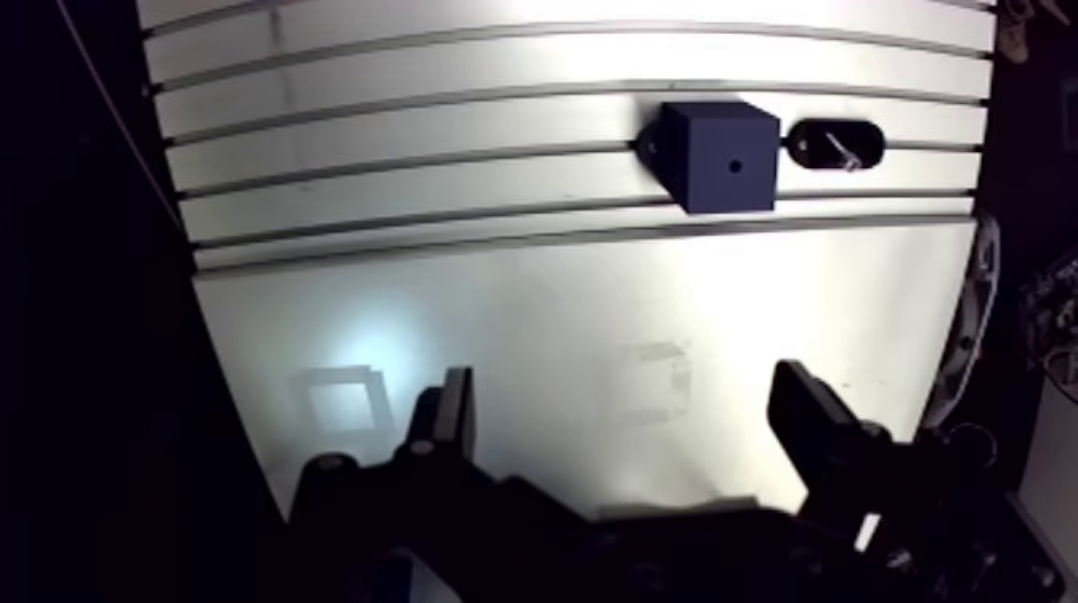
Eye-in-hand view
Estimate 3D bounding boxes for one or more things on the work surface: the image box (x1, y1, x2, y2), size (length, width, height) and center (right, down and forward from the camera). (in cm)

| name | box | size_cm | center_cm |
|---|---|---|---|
| dark blue cube | [637, 101, 781, 215] | [9.8, 7.9, 6.8] | [13.2, -11.8, 46.4] |

